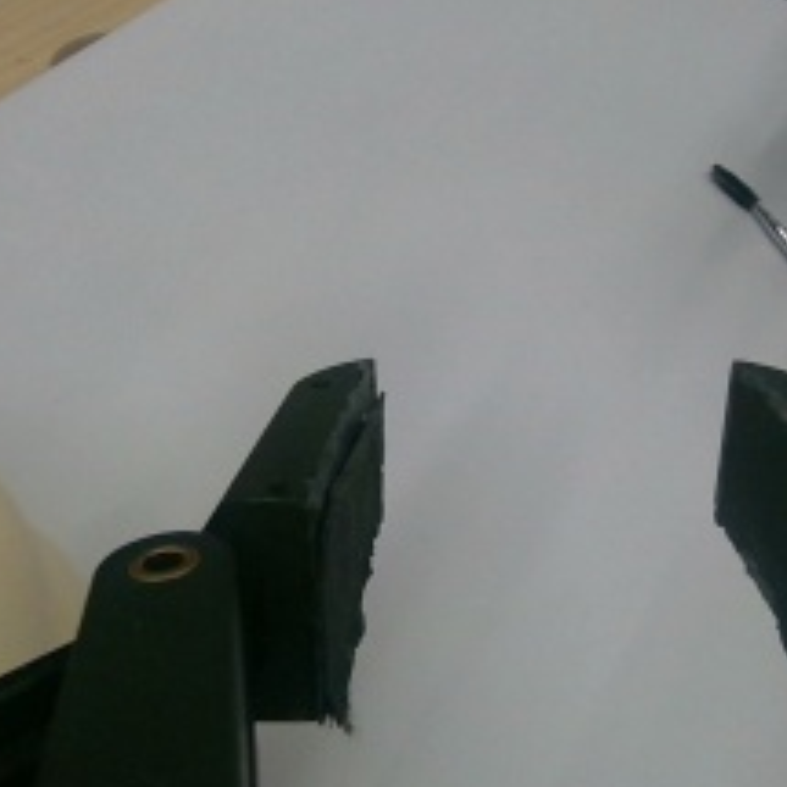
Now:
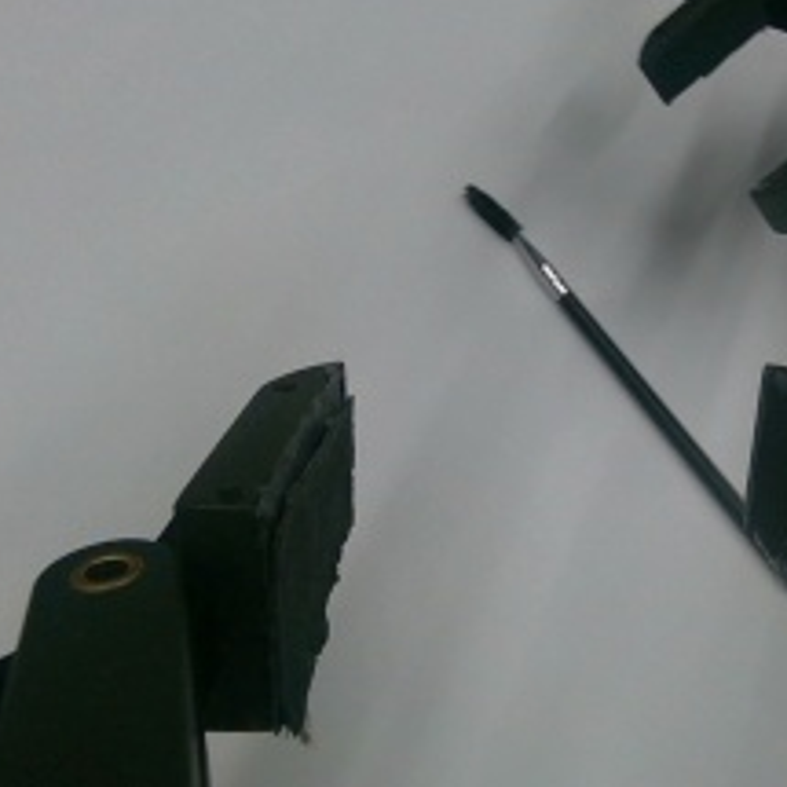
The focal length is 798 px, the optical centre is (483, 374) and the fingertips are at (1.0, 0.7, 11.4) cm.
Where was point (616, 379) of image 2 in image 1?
out of view
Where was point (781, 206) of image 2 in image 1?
out of view
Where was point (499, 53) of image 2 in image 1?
[728, 72]
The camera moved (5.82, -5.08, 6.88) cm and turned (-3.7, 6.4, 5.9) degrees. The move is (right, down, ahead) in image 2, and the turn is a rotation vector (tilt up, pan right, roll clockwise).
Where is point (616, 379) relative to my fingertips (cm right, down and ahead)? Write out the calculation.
Match in image 1: out of view, so can't triangulate
Depth by eye ≈ 25.9 cm
Right of the camera = (x - centre x) × depth / focal length = (616 - 483) × 25.9 / 798 = 4.3 cm
Down from the camera = (y - centre y) × depth / focal length = (379 - 374) × 25.9 / 798 = 0.2 cm
From the fingertips = (right, down, depth) - fingertips = (4.3, 0.2, 25.9) - (1.0, 0.7, 11.4) = (3.3, -0.5, 14.5) cm
Between the fingers? no
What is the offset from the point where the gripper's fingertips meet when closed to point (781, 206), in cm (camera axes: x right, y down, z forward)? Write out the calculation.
Match in image 1: out of view, so can't triangulate
Depth by eye ≈ 21.2 cm
Right of the camera = (x - centre x) × depth / focal length = (781 - 483) × 21.2 / 798 = 7.9 cm
Down from the camera = (y - centre y) × depth / focal length = (206 - 374) × 21.2 / 798 = -4.5 cm
From the fingertips = (right, down, depth) - fingertips = (7.9, -4.5, 21.2) - (1.0, 0.7, 11.4) = (6.9, -5.2, 9.8) cm
Between the fingers? no
